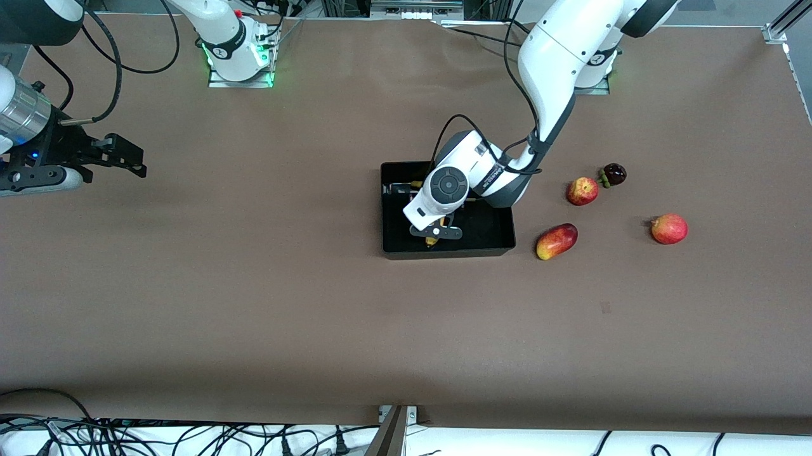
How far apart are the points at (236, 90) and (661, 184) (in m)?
1.27
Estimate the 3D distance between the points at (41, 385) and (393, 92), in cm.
116.9
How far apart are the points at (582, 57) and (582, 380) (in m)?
0.73
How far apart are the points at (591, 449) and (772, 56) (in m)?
1.33
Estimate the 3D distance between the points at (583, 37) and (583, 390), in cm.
77.5
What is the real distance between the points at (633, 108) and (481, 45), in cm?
49.6
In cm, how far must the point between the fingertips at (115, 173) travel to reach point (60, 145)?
14.5
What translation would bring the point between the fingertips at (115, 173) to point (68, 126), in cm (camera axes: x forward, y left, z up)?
-13.7, -3.2, 4.5
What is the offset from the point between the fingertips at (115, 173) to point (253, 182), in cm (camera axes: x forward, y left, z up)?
45.7, -6.3, 3.4
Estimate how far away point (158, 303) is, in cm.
104.7
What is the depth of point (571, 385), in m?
0.98
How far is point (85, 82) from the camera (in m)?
1.27
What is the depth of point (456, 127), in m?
1.21
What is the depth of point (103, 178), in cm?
116.2
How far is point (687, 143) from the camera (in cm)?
119.3
